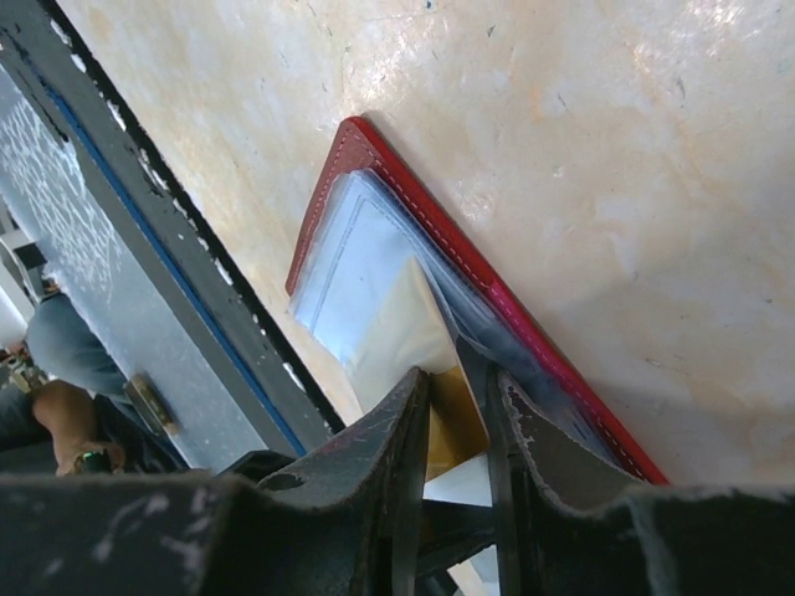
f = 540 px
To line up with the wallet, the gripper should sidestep left.
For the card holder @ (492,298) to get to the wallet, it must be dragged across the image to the left.
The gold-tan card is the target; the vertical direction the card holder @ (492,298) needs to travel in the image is down.
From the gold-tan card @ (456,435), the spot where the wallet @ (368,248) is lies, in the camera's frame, 1.0 inches to the left, 2.0 inches up and 0.4 inches forward.
